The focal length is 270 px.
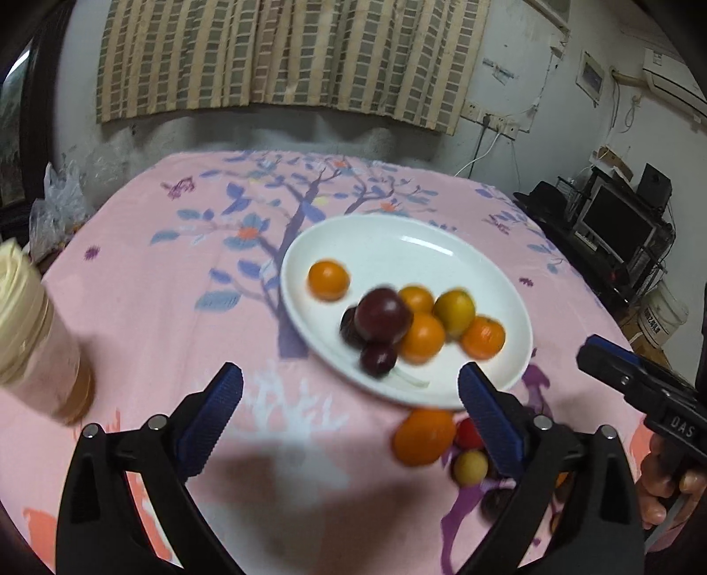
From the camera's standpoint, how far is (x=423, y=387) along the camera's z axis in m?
0.197

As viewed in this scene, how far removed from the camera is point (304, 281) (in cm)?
24.8

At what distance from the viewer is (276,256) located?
0.939 ft

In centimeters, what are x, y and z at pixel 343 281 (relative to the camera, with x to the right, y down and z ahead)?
(-0.6, -0.9, 23.7)

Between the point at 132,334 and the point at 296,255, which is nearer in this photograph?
the point at 132,334

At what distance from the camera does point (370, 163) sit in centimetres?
57.0

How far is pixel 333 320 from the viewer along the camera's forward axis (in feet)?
0.768

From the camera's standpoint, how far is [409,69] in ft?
2.159

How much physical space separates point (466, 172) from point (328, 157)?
843 mm

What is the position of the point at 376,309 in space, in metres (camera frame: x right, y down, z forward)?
(0.017, 0.011, 0.171)

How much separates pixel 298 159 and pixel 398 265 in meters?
0.361

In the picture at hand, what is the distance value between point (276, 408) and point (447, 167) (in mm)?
1207

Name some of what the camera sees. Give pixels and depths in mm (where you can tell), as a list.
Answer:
- checked curtain [283,53]
- white plate [398,248]: 329 mm
- pink floral tablecloth [155,310]: 200 mm

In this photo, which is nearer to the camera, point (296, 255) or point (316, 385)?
point (316, 385)

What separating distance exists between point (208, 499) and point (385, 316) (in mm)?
166

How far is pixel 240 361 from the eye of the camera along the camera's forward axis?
191 mm

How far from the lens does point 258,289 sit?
24.8cm

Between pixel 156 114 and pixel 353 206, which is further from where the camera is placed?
pixel 156 114
